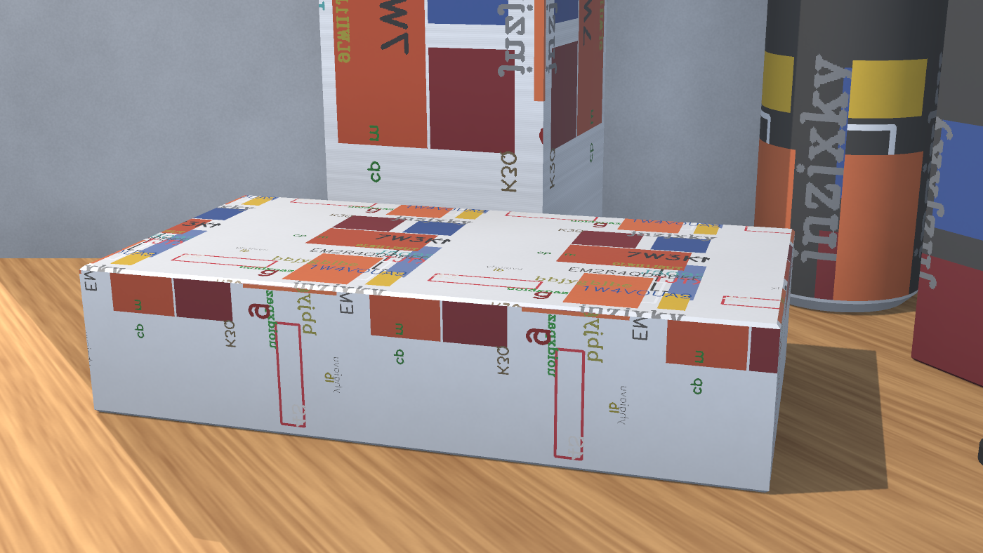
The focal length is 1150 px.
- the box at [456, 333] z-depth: 25.0 cm
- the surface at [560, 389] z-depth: 24.7 cm
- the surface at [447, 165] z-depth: 33.1 cm
